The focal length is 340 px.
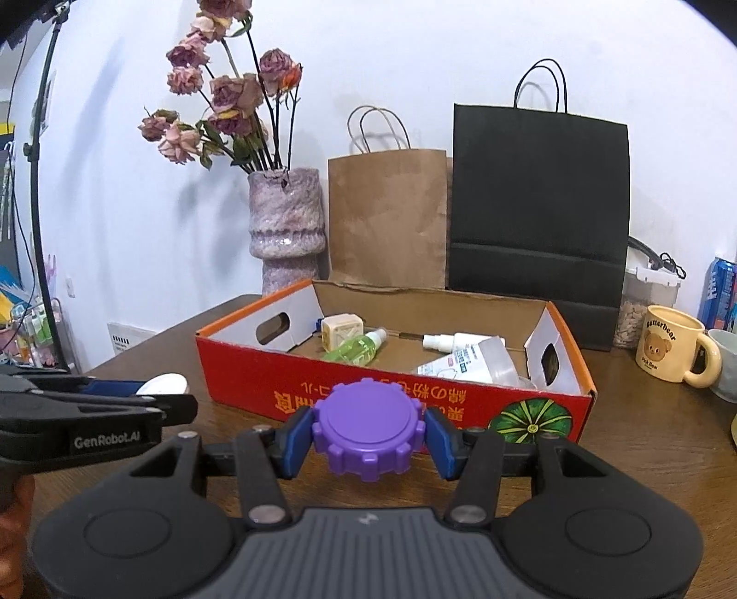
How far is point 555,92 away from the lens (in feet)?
1.302

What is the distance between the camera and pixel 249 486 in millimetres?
66

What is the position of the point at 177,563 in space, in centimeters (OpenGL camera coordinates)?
(-3.0, -3.6, -3.8)

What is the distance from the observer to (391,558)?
1.79 inches

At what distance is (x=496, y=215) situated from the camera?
0.413 meters

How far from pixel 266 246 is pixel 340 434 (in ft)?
1.505

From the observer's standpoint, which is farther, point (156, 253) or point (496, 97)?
point (156, 253)

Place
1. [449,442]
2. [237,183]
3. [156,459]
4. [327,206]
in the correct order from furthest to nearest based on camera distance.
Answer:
[237,183]
[327,206]
[449,442]
[156,459]

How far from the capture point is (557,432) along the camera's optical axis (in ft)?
0.658

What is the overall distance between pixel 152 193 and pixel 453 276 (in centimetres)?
82.0

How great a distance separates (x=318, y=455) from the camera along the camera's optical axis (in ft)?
0.816

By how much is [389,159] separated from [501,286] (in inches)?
10.23

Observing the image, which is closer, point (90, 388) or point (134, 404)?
point (134, 404)

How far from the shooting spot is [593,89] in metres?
0.366

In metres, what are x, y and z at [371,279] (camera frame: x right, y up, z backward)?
(0.003, 0.085, -0.549)

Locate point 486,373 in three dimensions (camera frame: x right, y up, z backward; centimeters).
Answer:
(8.4, -2.9, -23.5)

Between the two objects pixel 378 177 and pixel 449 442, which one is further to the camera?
pixel 378 177

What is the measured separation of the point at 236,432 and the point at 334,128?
1.762ft

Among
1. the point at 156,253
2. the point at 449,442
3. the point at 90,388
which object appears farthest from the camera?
the point at 156,253

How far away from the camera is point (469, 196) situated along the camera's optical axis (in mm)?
417

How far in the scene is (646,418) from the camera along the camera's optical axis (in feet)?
0.845

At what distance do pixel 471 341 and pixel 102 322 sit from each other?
1336 mm

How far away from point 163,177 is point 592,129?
930 mm
